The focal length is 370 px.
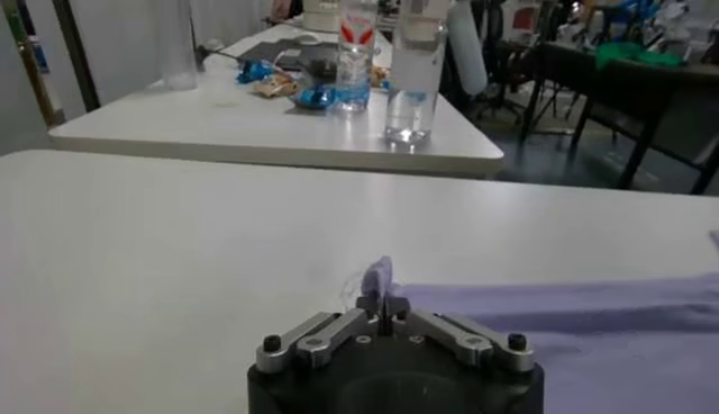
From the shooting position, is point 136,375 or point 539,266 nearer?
point 136,375

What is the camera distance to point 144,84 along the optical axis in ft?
6.603

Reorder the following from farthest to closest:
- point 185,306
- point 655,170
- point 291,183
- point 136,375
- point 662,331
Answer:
point 655,170, point 291,183, point 662,331, point 185,306, point 136,375

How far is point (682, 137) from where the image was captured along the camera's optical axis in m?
2.100

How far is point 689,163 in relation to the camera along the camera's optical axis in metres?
2.106

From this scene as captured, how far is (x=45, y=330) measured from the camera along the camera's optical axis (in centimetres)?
20.7

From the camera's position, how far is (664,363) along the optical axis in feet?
0.798

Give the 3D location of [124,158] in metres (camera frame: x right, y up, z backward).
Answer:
(-0.259, 0.060, -0.403)

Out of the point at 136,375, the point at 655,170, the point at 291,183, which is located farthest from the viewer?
the point at 655,170

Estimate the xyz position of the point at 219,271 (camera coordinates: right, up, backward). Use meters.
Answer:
(-0.099, -0.041, -0.260)

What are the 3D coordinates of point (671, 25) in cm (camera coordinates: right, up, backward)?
(514.4, 309.2, -607.9)

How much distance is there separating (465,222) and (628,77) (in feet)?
7.220

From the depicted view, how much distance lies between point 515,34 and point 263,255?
17.030 feet

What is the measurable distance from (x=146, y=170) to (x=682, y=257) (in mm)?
513

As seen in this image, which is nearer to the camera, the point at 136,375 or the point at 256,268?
the point at 136,375

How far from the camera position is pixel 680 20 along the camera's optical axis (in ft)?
19.719

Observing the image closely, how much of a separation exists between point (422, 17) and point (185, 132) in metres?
0.336

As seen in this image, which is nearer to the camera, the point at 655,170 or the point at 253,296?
the point at 253,296

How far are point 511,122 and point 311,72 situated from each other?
313.5 centimetres

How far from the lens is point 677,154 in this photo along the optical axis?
2.145 m

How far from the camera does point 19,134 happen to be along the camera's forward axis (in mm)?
560

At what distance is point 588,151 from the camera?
116.54 inches

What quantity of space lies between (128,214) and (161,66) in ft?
1.585
